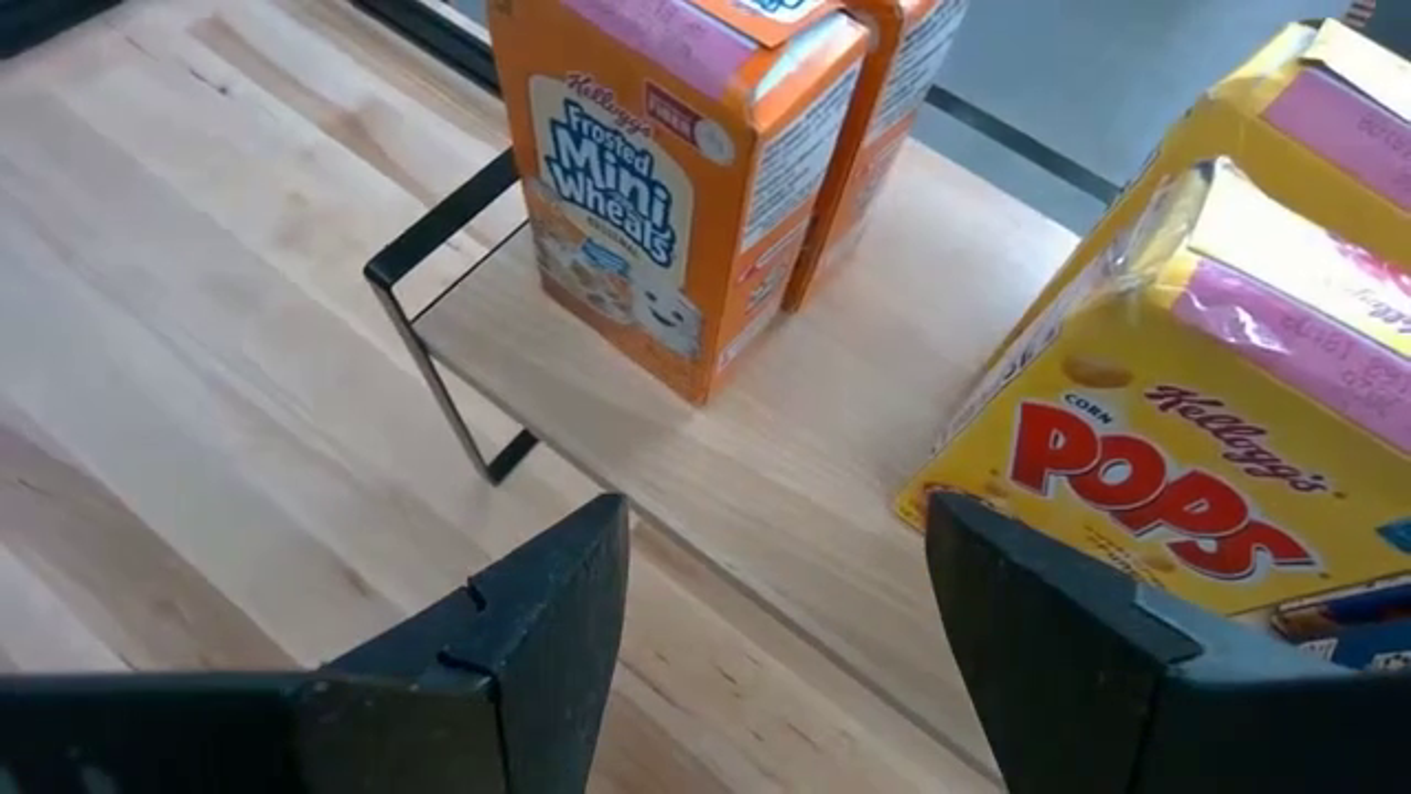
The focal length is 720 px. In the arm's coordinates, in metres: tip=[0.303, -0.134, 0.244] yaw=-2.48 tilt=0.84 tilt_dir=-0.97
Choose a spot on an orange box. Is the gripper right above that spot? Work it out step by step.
Orange box: pixel (677, 98)
Going straight down, the gripper lands at: (708, 690)
Offset right in the image ≈ -0.019 m
Offset up in the image ≈ 0.081 m
Image right, in the arm's axes = (cos(yaw), sin(yaw)) = (cos(-2.48), sin(-2.48)) = (-0.789, -0.614)
Image up, in the arm's axes = (-sin(yaw), cos(yaw)) = (0.614, -0.789)
Move = offset right × image right + offset up × image up = -0.019 × (-0.789, -0.614) + 0.081 × (0.614, -0.789) = (0.065, -0.052) m
Target = tip + move = (0.303, -0.134) + (0.065, -0.052) = (0.368, -0.186) m
Length of the move = √(0.065² + (-0.052)²) = 0.083 m
Lined up (within 0.02 m)? 0.083 ≥ 0.02, so no
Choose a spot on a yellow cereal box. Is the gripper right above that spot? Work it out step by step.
Yellow cereal box: pixel (1182, 426)
Going straight down, the gripper lands at: (708, 690)
Offset right in the image ≈ 0.078 m
Offset up in the image ≈ 0.023 m
Image right, in the arm's axes = (cos(yaw), sin(yaw)) = (cos(-2.48), sin(-2.48)) = (-0.789, -0.614)
Image up, in the arm's axes = (-sin(yaw), cos(yaw)) = (0.614, -0.789)
Move = offset right × image right + offset up × image up = 0.078 × (-0.789, -0.614) + 0.023 × (0.614, -0.789) = (-0.047, -0.066) m
Target = tip + move = (0.303, -0.134) + (-0.047, -0.066) = (0.256, -0.200) m
Length of the move = √((-0.047)² + (-0.066)²) = 0.081 m
Lined up (within 0.02 m)? 0.081 ≥ 0.02, so no
